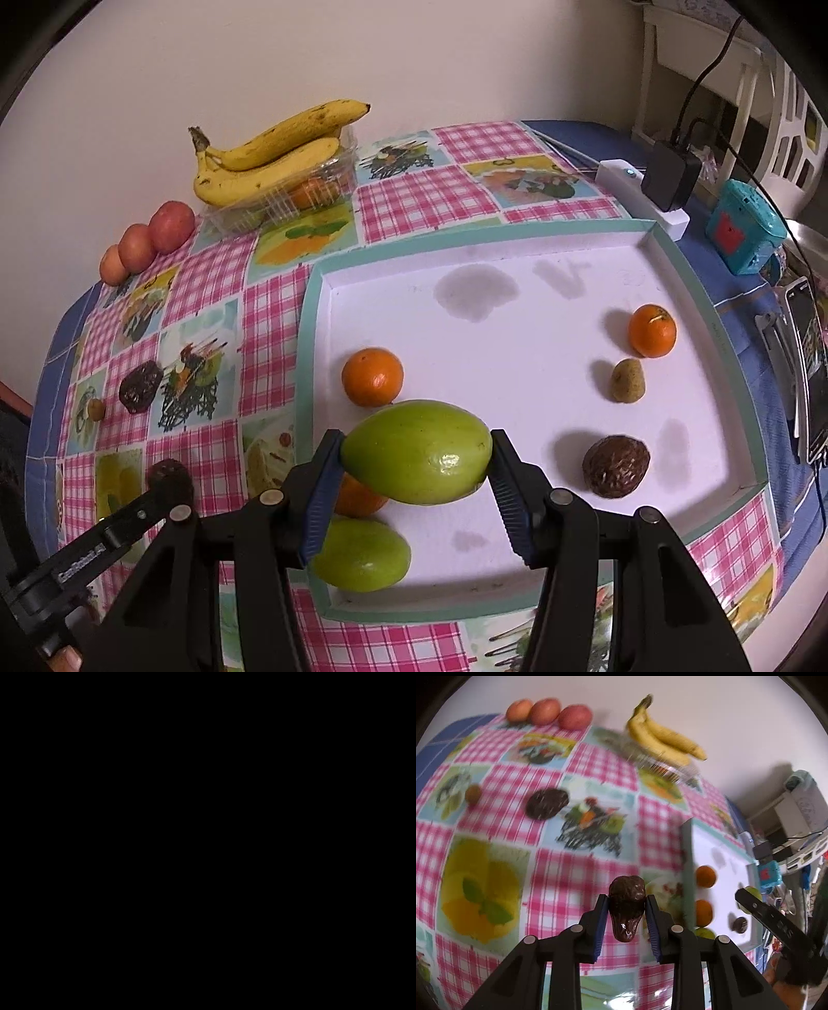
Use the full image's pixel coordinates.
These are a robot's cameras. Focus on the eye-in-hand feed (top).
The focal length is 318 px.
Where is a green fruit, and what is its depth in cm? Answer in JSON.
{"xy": [416, 451], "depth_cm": 9.3}
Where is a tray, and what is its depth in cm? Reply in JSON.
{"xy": [306, 362], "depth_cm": 19.0}
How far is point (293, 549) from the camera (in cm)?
6.1
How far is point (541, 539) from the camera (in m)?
0.064
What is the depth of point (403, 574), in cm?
12.7
